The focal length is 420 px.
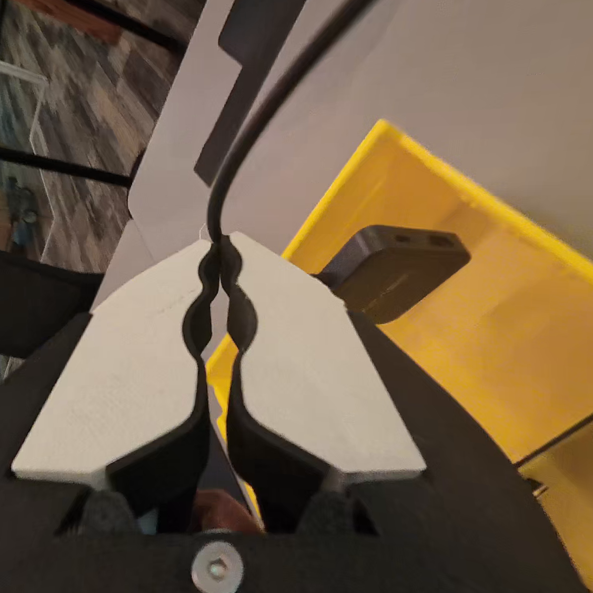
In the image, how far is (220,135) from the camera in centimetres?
47.1

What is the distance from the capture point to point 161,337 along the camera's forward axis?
8.4 centimetres

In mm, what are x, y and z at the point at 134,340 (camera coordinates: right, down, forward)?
(-33, 9, 82)

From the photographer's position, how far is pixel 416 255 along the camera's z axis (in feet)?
0.62

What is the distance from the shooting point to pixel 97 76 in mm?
2497

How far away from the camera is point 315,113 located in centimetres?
37.8

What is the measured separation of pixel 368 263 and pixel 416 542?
128 mm

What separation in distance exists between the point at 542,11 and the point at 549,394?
0.714ft

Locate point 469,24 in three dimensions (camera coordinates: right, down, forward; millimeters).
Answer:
(109, -179, 294)

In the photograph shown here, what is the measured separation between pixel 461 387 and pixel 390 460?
23.8 cm

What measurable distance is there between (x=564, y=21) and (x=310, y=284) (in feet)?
0.86

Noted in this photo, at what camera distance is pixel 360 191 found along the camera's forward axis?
0.793 feet

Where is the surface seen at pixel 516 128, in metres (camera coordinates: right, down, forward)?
(0.126, -0.102, 0.276)

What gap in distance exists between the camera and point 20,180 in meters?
3.71

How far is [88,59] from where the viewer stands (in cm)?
262.5

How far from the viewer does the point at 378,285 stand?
20.0cm
